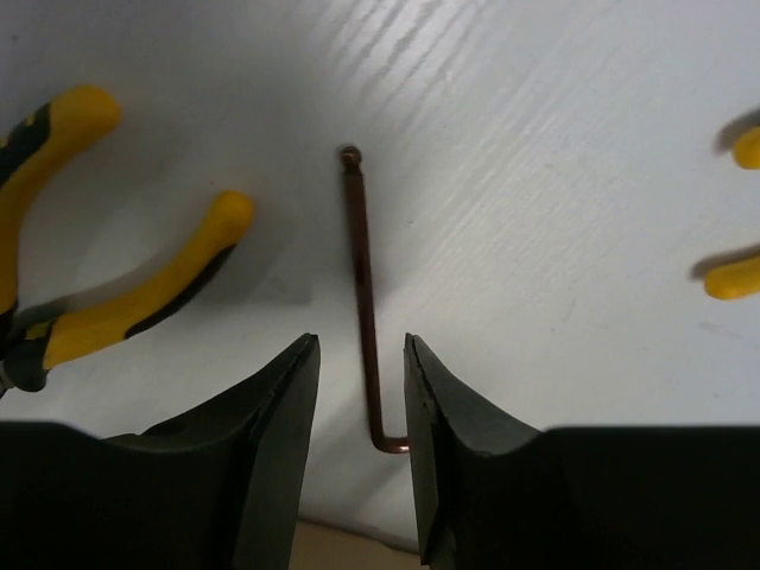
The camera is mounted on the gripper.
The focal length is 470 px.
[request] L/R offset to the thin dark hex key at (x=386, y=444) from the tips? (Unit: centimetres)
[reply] Right by 0.9 centimetres.
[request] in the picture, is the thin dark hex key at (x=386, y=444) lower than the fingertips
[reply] Yes.
